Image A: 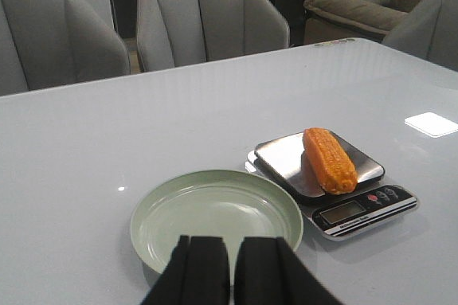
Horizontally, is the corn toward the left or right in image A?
right

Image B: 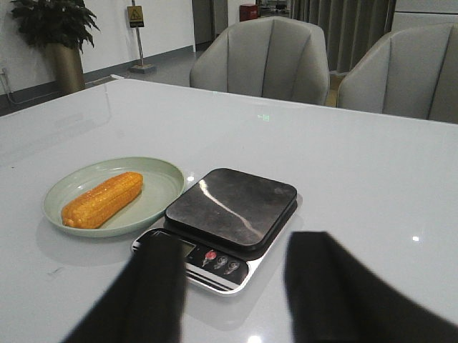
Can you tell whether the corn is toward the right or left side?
left

